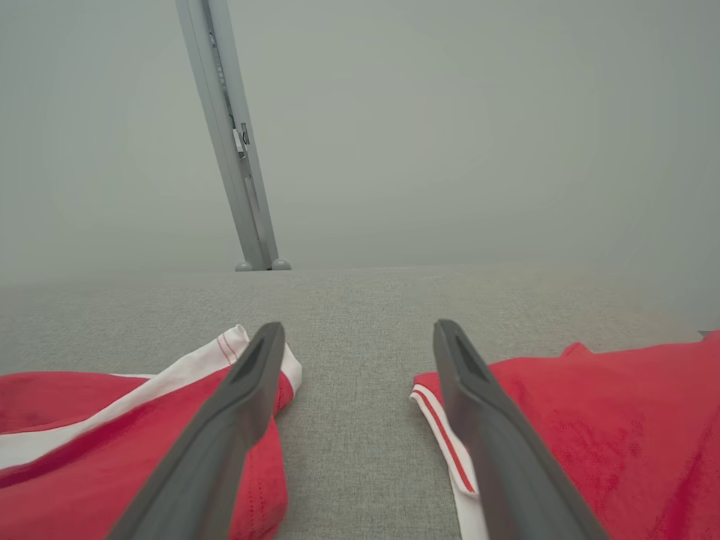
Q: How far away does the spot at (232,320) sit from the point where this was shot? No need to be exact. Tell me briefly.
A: Depth: 35 cm.
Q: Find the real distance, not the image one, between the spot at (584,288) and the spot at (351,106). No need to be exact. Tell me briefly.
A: That's roughly 45 cm.
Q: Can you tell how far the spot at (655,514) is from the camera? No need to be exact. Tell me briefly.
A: The camera is 15 cm from the spot at (655,514).
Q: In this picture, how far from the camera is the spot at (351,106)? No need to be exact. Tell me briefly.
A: That's 63 cm.
